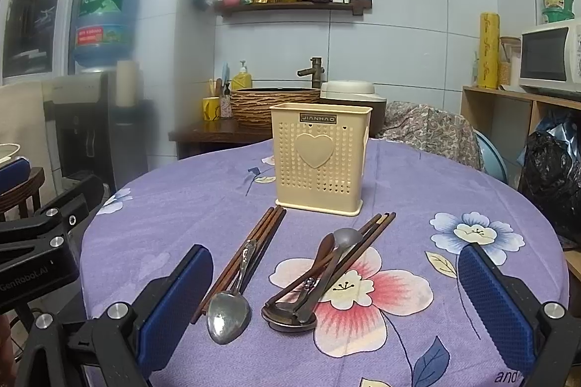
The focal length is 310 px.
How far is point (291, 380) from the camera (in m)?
0.178
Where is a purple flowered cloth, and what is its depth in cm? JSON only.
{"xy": [398, 384], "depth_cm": 17.4}
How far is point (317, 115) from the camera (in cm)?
41.5
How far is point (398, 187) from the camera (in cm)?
56.3
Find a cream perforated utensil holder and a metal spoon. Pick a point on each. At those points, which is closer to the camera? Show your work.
Cream perforated utensil holder: pixel (318, 142), depth ≈ 42.6 cm
Metal spoon: pixel (227, 312), depth ≈ 23.0 cm
Comparison: 23.0 < 42.6
Answer: metal spoon
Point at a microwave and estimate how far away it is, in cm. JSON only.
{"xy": [555, 50], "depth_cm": 78.5}
